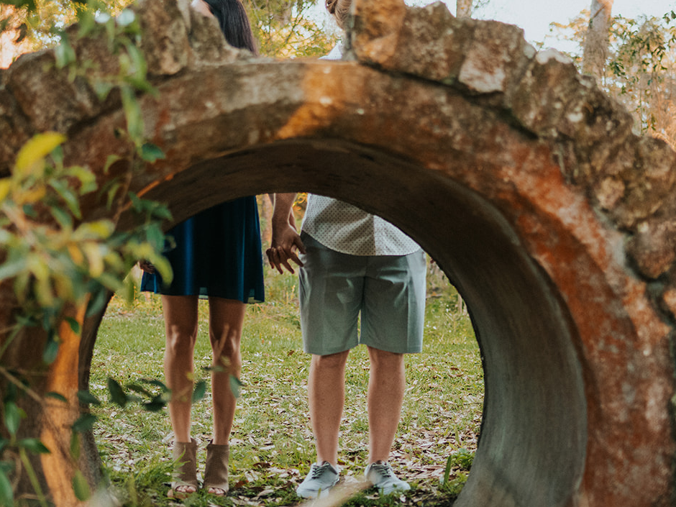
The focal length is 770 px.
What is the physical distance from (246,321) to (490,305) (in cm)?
701

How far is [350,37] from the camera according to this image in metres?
2.17

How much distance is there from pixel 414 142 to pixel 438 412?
4.18m

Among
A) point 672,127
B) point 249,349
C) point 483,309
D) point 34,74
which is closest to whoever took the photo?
point 34,74

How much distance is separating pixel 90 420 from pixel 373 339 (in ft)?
5.73

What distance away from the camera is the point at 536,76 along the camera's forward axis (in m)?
2.20

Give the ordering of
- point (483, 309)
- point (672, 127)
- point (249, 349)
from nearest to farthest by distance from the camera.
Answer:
1. point (483, 309)
2. point (249, 349)
3. point (672, 127)

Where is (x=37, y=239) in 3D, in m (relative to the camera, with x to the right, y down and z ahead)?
(-0.57, -0.03, 1.43)

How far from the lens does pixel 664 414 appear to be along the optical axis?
2259 millimetres

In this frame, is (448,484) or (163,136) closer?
(163,136)

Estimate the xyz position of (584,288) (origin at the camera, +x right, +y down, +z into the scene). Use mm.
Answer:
(714, 101, 2274)

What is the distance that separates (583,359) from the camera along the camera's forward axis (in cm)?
230

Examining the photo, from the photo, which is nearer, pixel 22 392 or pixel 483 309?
pixel 22 392

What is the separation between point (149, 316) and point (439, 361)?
425cm

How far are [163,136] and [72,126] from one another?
24cm

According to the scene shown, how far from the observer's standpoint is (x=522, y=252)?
7.87 ft

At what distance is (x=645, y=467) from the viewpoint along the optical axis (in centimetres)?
226

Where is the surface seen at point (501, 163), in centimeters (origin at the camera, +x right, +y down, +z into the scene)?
(46, -25, 219)

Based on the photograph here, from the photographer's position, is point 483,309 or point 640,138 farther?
point 483,309

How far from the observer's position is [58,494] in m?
2.36

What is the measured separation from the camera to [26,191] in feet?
4.97

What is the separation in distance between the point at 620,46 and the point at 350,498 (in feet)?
47.5

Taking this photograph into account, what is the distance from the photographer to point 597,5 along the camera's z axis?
1081 cm
